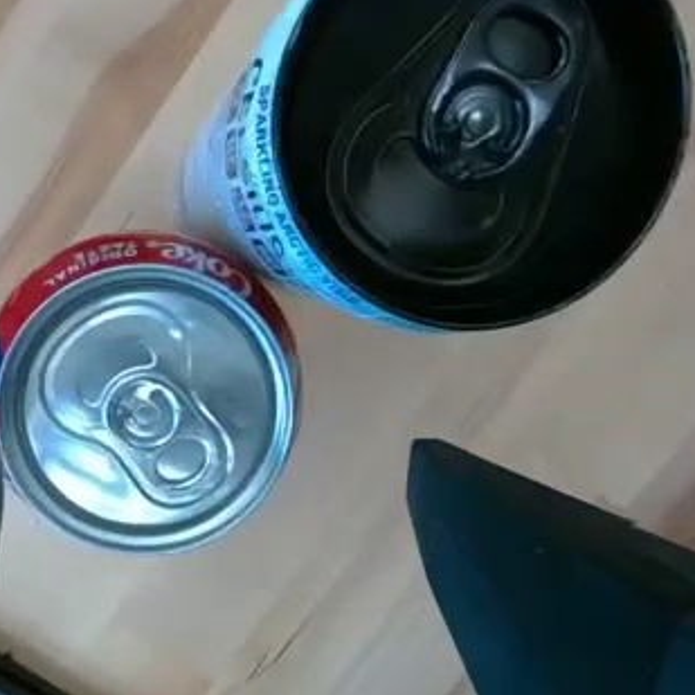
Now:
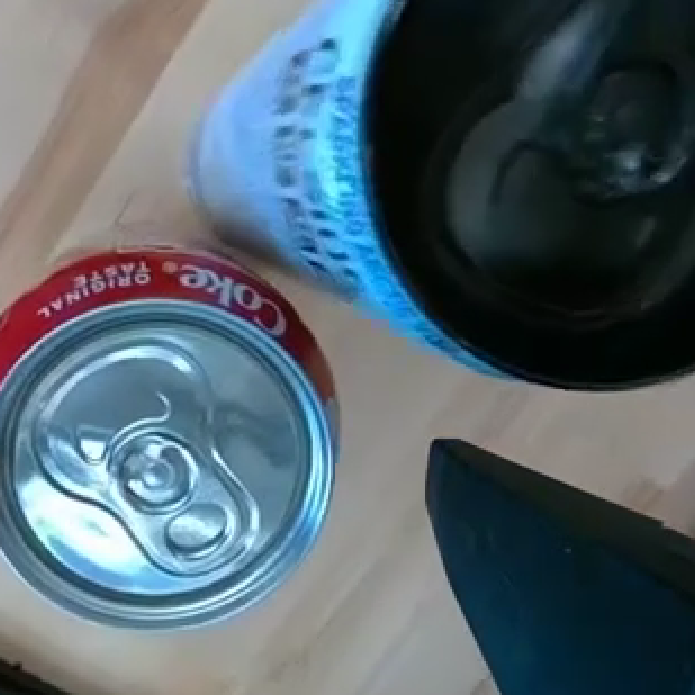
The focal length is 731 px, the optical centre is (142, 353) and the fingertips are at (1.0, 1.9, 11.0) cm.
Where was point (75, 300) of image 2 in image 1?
[75, 270]
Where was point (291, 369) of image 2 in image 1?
[256, 323]
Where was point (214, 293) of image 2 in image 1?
[191, 262]
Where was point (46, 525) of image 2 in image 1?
[51, 462]
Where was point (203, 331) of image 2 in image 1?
[182, 294]
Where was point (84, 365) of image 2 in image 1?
[83, 322]
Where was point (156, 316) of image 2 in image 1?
[142, 280]
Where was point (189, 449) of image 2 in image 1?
[173, 392]
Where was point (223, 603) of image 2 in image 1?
[205, 530]
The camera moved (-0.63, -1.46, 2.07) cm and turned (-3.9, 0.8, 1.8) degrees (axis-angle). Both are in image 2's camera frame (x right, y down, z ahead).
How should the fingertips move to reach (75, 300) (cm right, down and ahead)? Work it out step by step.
In image 1: (75, 270)
Lens distortion: small
Corrected for the turn = (75, 270) rotated by (3.9, -0.8, -1.8) degrees = (61, 221)
Shift in y = 221 - 300 = -79 px
Pixels from centre = 221 - 353 = -132 px
Depth = (focal length * move down - pixels from centre * move ahead) / shift = (731 * (-1.46) - (-132) * 2.07) / (-79) = (-1067.26 - (-273.24)) / (-79) = -794.02 / (-79) = 10.1 cm
Right of the camera = (x - centre x) * depth / focal length = (75 - 142) * 10.1 / 731 = -0.9 cm
Down from the camera = (y - centre y) * depth / focal length = (300 - 353) * 10.1 / 731 = -0.7 cm
Offset = (right, down, depth) - fingertips = (-0.9, -0.7, 10.1) - (1.0, 1.9, 11.0) = (-1.9, -2.6, -0.9) cm
If I closed now, would that point be between the fingertips? no
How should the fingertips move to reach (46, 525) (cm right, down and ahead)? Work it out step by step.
In image 1: (51, 462)
Lens distortion: small
Corrected for the turn = (51, 462) rotated by (3.9, -0.8, -1.8) degrees = (44, 415)
Shift in y = 415 - 525 = -110 px
Pixels from centre = 415 - 353 = 62 px
Depth = (focal length * move down - pixels from centre * move ahead) / shift = (731 * (-1.46) - 62 * 2.07) / (-110) = (-1067.26 - 128.34) / (-110) = -1195.6 / (-110) = 10.9 cm
Right of the camera = (x - centre x) * depth / focal length = (46 - 142) * 10.9 / 731 = -1.4 cm
Down from the camera = (y - centre y) * depth / focal length = (525 - 353) * 10.9 / 731 = 2.6 cm
Offset = (right, down, depth) - fingertips = (-1.4, 2.6, 10.9) - (1.0, 1.9, 11.0) = (-2.4, 0.7, -0.1) cm
If I closed now, would that point be between the fingertips? maybe
